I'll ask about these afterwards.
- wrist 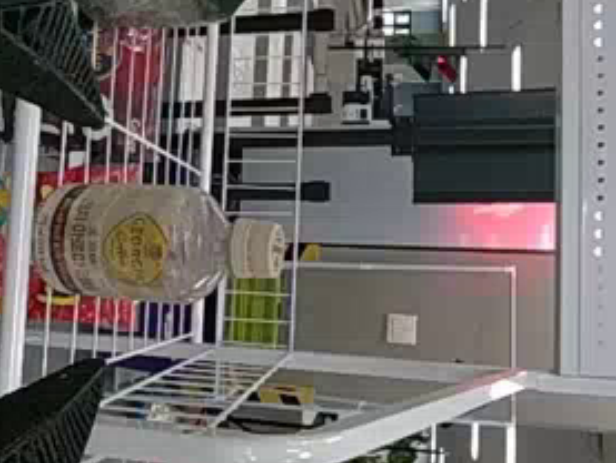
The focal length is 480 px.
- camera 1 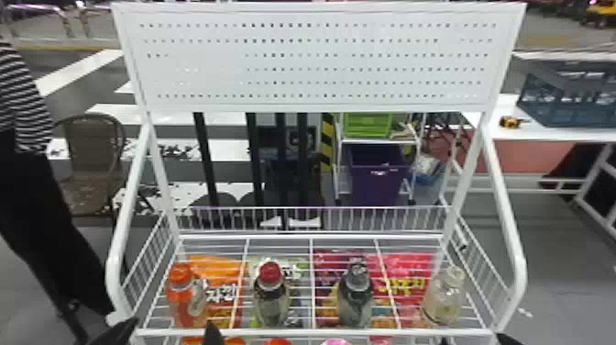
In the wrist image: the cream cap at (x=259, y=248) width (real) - 2.9 cm.
